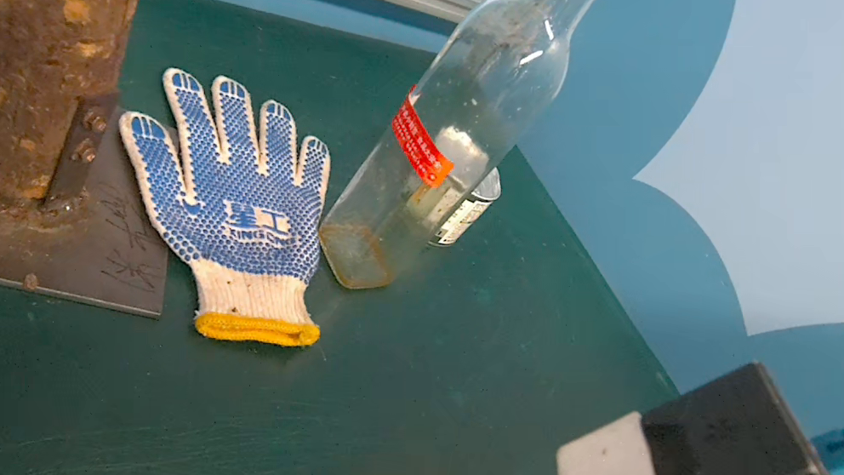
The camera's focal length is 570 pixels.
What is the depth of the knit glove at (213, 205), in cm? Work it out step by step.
Actual size ≈ 11.4 cm
Endpoints: (144, 202), (321, 212)
Size in the image = √((321 − 144)² + (212 − 202)²) = 177 px
Depth = focal length × actual size / size in the image = 570 × 11.4 / 177 = 36.7 cm
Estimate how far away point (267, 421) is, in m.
0.314
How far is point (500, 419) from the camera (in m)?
0.429
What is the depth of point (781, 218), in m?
0.572
